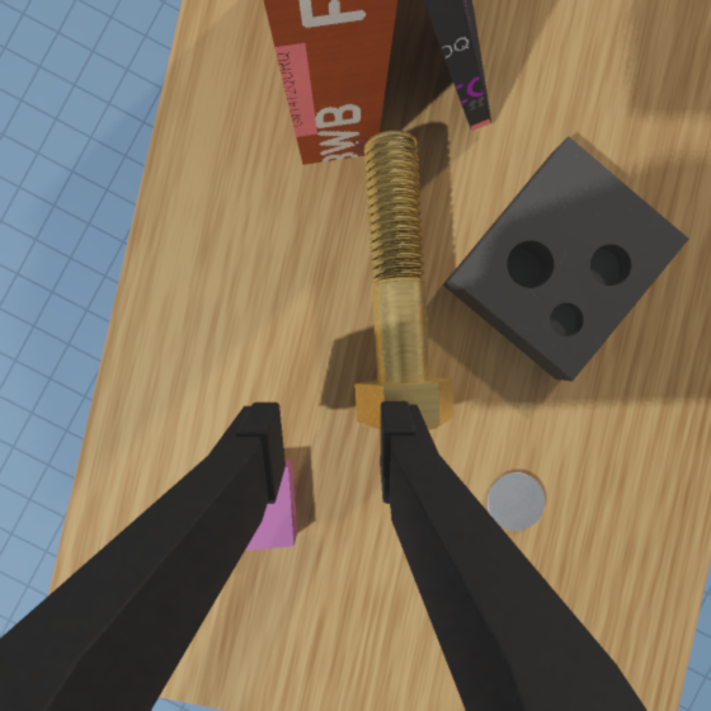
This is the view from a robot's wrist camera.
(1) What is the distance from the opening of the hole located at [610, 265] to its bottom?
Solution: ~0.6 cm
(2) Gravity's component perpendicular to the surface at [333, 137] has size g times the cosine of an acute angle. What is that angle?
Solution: ~90 deg
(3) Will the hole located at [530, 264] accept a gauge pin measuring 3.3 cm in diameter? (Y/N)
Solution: N
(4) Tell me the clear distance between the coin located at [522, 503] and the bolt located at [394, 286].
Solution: ~3.8 cm
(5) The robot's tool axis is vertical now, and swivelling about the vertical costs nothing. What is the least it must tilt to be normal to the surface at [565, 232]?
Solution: ~0 deg
